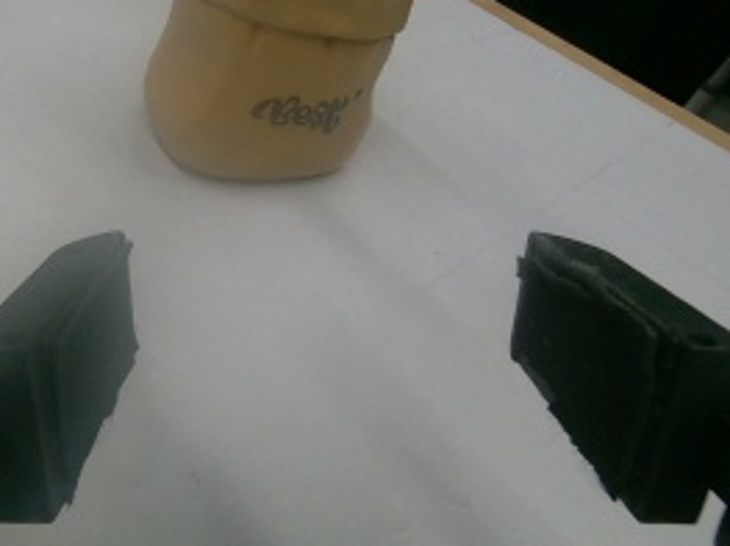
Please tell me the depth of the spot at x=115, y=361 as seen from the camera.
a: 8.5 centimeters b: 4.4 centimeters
a: 8.5 centimeters
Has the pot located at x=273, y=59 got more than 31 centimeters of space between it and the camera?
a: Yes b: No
b: No
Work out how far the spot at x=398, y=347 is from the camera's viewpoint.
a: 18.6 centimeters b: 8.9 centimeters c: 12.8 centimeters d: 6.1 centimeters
a: 18.6 centimeters
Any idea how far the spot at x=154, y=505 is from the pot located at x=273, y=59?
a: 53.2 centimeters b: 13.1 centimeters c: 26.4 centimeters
b: 13.1 centimeters
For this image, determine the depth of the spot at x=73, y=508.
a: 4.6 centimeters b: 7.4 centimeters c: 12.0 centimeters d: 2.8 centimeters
c: 12.0 centimeters
